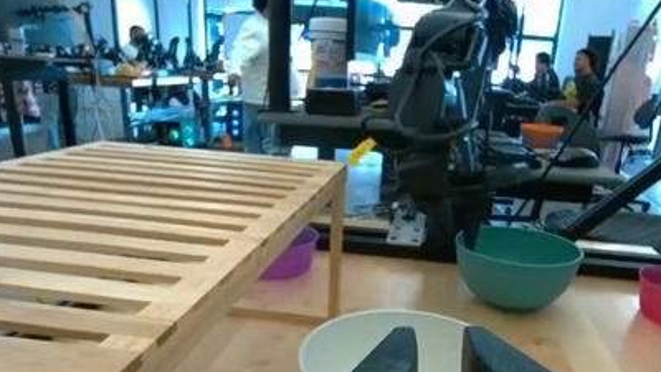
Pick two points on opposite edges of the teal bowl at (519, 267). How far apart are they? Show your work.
Real size: about 13.4 cm
Opposite edges: (457, 264), (576, 275)
Size in pixels = sqrt((576 - 457)^2 + (275 - 264)^2) = 120 px
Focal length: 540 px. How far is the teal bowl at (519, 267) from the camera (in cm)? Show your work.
Distance = focal length * real size / size in pixels = 540 * 13.4 / 120 = 60.3 cm
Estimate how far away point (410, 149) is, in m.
0.58
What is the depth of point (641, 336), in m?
0.59
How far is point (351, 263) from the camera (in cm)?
73.5
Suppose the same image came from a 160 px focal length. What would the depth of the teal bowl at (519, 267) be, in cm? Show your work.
Distance = focal length * real size / size in pixels = 160 * 13.4 / 120 = 17.9 cm
